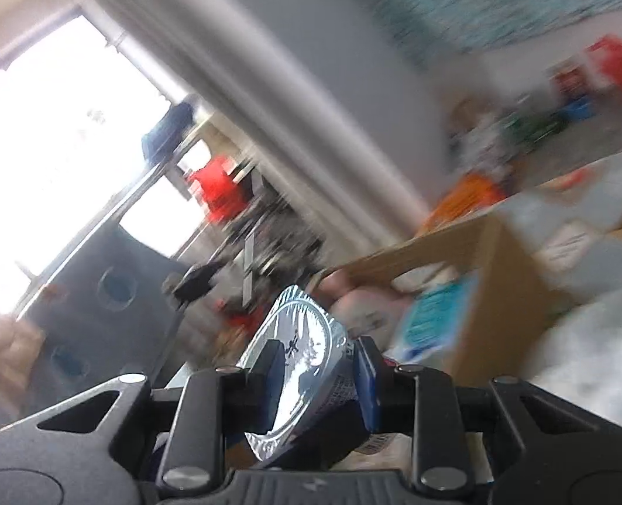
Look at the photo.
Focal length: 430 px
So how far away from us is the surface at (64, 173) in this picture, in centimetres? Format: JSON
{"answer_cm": 262.0}
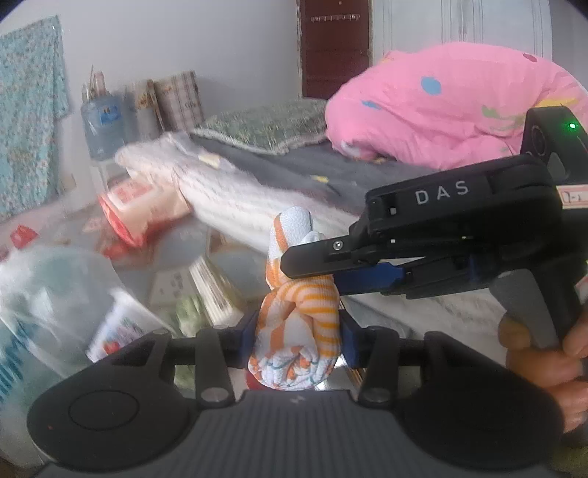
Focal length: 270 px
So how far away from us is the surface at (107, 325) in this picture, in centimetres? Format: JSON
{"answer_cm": 17.1}
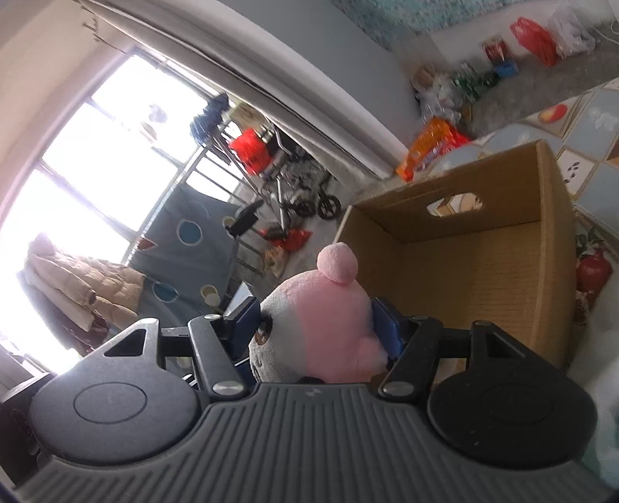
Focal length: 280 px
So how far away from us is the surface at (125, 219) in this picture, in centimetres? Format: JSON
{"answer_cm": 230.4}
